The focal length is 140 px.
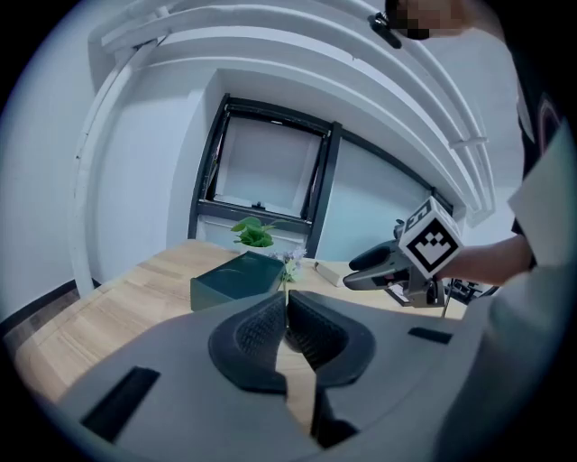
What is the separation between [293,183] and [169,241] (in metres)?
0.98

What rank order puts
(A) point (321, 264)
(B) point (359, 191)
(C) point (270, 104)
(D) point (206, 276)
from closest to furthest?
(D) point (206, 276)
(A) point (321, 264)
(C) point (270, 104)
(B) point (359, 191)

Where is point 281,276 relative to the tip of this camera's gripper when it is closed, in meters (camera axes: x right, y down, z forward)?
(-0.027, 0.100, 0.303)

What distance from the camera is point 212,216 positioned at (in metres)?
0.91

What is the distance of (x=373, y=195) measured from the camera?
46.66 inches

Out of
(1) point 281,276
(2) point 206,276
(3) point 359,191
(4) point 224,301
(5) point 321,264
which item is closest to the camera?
(4) point 224,301

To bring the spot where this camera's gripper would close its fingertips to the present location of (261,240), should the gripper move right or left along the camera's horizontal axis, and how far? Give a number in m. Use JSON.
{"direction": "left", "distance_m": 0.101}

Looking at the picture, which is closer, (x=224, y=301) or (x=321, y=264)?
(x=224, y=301)

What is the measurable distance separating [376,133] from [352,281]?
126.8 centimetres

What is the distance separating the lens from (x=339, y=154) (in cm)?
105.4

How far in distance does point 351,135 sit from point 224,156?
108.5 cm

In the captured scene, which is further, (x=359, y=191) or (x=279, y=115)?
(x=359, y=191)

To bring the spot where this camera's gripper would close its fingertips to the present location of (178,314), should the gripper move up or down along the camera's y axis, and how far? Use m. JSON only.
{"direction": "down", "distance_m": 0.121}

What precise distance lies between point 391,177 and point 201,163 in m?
1.74

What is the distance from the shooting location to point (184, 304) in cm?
23.3

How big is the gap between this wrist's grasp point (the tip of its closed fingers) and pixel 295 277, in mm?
370

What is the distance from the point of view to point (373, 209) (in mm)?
1212

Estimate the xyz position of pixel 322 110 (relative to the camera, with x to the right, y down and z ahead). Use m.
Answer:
(0.259, -0.880, 0.815)

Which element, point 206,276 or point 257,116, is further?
point 257,116

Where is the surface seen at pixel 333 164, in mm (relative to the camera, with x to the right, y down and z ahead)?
(350, -488, 965)

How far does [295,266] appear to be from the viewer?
0.48 metres

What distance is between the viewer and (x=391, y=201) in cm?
124.3

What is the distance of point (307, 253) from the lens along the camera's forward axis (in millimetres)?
1035

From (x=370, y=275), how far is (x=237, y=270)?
29.1 cm

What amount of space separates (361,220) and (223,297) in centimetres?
130.5

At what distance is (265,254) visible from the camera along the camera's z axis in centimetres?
47.4

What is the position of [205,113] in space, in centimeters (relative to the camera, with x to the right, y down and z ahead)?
(-50.3, -69.9, 60.3)
